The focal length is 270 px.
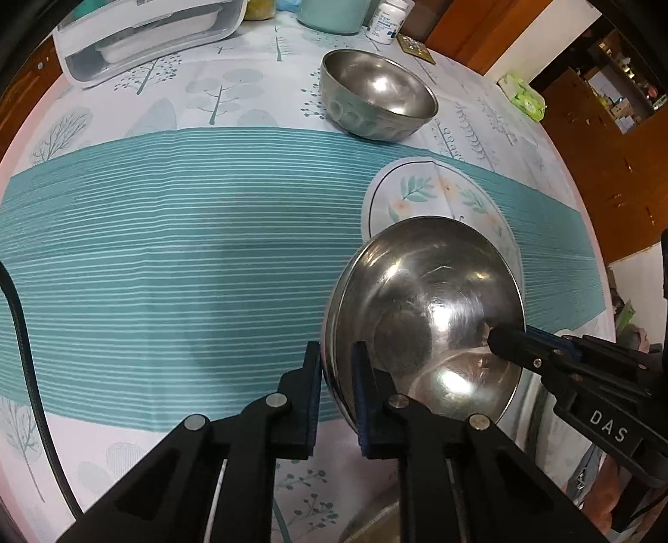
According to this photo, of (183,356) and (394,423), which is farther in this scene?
(183,356)

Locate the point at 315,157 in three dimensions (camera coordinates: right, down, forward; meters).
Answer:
(-0.015, -0.095, 0.205)

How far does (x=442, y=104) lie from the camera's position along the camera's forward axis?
30.9 centimetres

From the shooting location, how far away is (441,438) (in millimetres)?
62

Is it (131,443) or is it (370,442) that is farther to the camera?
(131,443)

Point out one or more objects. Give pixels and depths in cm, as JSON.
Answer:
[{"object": "deeper steel bowl", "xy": [377, 92], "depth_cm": 21.6}]

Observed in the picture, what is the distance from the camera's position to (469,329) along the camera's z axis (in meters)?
0.144

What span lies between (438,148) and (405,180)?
3.40 inches

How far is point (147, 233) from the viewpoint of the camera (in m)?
0.147

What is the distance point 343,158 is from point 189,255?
0.146 metres

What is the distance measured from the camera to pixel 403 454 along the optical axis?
2.31 inches

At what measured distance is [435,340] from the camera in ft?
0.488

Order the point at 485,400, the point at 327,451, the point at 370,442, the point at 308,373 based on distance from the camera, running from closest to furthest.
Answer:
the point at 370,442 < the point at 308,373 < the point at 485,400 < the point at 327,451

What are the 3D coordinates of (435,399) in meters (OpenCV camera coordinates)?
(0.058, 0.073, 0.131)

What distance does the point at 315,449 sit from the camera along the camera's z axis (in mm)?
140

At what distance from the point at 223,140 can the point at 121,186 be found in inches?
3.62

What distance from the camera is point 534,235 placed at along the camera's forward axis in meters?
0.283

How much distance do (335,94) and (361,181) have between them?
7.7cm
